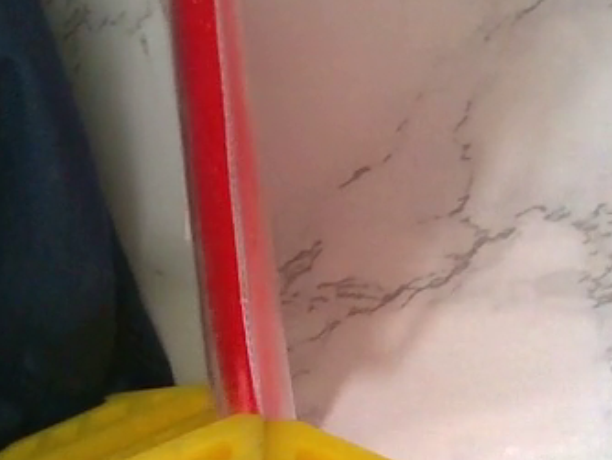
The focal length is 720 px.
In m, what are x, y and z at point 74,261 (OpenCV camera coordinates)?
(-0.057, 0.008, 0.176)

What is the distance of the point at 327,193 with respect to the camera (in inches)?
6.02

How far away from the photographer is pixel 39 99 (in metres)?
0.165

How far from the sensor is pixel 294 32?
0.148 meters

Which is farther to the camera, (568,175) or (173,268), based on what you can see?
(173,268)

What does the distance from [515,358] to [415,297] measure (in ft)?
0.072

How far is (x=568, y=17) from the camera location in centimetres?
11.6

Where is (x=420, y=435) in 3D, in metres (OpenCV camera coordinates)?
(0.023, 0.042, 0.152)

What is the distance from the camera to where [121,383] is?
0.195 metres

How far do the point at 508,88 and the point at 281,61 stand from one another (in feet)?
0.164

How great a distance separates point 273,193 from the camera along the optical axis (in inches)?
6.37

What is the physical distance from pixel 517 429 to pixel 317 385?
0.150ft

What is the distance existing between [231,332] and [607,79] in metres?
0.070

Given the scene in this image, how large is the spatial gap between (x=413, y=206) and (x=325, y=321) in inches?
1.41

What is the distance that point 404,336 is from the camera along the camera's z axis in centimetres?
14.9

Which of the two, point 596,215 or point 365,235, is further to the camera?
point 365,235

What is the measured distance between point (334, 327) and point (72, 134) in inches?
3.11

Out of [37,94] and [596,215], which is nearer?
[596,215]

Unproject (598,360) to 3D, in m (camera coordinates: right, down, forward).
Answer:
(0.049, 0.022, 0.126)

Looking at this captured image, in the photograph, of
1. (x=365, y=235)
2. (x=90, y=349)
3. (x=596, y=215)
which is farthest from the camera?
(x=90, y=349)

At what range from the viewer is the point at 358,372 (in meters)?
0.159

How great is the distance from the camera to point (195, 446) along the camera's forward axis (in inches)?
3.23

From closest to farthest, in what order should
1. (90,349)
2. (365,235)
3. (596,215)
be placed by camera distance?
(596,215) → (365,235) → (90,349)
